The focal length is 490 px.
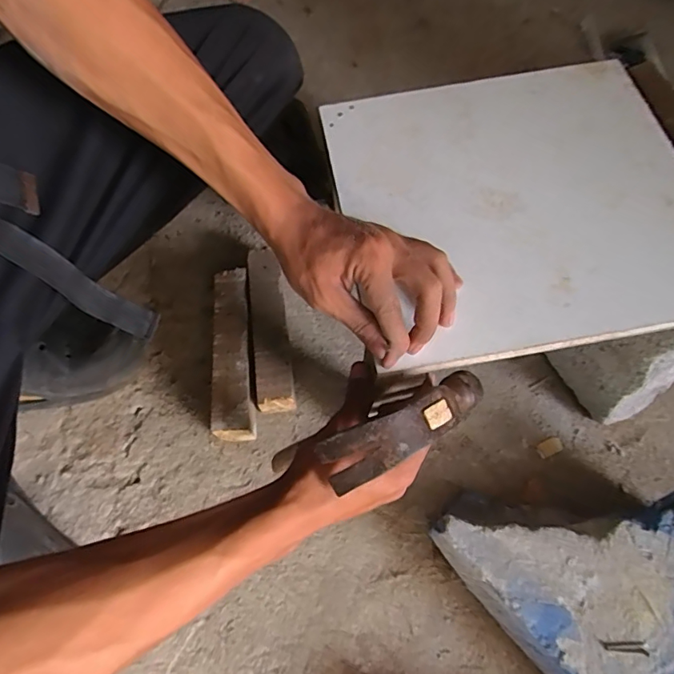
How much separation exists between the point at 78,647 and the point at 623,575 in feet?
1.361

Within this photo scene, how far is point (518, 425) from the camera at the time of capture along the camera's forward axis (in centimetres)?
54.8

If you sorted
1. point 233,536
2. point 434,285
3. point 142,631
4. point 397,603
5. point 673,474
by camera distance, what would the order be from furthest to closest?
point 673,474 > point 397,603 > point 434,285 > point 233,536 > point 142,631

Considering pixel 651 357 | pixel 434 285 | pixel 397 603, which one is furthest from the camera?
pixel 397 603

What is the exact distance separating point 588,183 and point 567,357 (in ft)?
0.650

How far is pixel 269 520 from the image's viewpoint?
0.958 ft

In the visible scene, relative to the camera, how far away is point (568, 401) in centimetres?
56.0

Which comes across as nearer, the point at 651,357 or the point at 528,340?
the point at 528,340

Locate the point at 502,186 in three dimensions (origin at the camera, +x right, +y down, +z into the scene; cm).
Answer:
(13.8, -12.6, 41.2)

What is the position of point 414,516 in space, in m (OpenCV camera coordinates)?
(0.080, 0.185, 0.507)

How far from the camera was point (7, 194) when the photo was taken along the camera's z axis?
1.086 feet

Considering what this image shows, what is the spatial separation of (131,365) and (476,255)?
0.387 m

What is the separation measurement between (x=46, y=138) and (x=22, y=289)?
0.403 feet

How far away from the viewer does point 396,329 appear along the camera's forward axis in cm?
32.9

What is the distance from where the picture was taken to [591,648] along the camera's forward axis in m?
0.391

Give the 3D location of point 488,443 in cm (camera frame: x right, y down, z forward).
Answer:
(16.7, 11.7, 54.0)

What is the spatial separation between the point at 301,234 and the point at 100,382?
0.330m

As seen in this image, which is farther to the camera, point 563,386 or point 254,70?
point 563,386

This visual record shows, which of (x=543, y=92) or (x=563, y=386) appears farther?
(x=563, y=386)

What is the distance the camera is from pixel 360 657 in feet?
1.489

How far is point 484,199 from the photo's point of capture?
1.333 ft

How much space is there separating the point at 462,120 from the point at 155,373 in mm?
428

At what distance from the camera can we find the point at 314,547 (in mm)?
496
